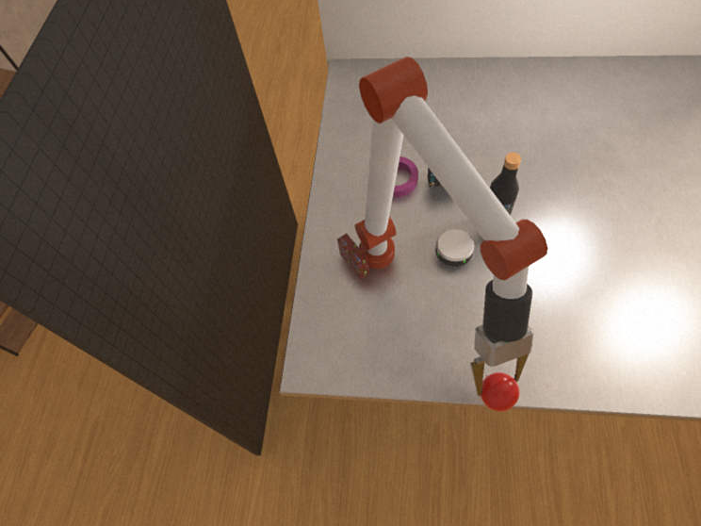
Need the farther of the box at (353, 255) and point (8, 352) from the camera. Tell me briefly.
Farther: point (8, 352)

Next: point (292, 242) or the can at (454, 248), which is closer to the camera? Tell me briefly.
Closer: the can at (454, 248)

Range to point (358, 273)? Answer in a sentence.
It's roughly 45 inches from the lens.

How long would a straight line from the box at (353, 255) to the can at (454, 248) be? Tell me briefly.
roughly 9 inches

